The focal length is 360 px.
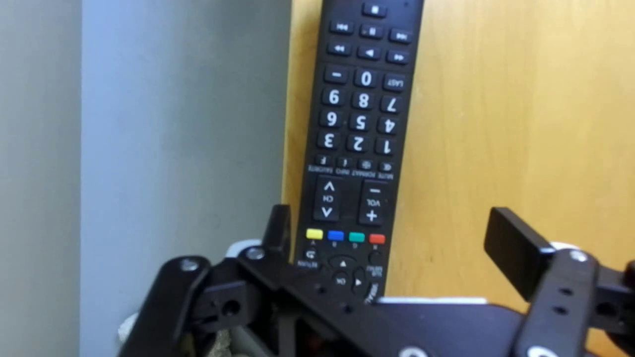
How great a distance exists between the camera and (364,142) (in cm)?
17.7

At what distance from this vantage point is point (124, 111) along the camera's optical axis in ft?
1.32

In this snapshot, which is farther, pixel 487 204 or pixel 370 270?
pixel 487 204

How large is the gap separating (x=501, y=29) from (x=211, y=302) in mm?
207

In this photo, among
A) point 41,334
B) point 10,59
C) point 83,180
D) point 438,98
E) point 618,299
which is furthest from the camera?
point 83,180

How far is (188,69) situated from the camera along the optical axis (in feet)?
1.34

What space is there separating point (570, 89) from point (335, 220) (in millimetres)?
164

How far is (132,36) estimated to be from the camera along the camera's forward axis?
1.301 ft

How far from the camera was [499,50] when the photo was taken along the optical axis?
207 mm

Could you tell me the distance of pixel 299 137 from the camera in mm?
190

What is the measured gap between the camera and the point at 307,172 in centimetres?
17.6

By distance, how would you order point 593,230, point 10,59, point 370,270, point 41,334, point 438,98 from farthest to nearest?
point 41,334 > point 10,59 > point 593,230 > point 438,98 > point 370,270

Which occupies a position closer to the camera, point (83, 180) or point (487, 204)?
point (487, 204)

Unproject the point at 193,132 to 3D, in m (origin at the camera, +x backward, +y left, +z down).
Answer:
(-0.417, 0.144, -0.055)

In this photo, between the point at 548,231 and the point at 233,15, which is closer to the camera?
the point at 548,231

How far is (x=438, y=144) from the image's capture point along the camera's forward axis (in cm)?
20.7

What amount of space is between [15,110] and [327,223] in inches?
11.53

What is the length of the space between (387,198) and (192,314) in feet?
0.37

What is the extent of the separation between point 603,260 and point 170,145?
1.326ft

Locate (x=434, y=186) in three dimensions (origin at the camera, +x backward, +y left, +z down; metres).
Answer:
(-0.209, -0.066, 0.003)

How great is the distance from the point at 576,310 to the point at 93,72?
1.507 ft

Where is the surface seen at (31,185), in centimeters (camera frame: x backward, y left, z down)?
(-32.6, 25.7, 0.5)

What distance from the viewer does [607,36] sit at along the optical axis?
21.6 cm
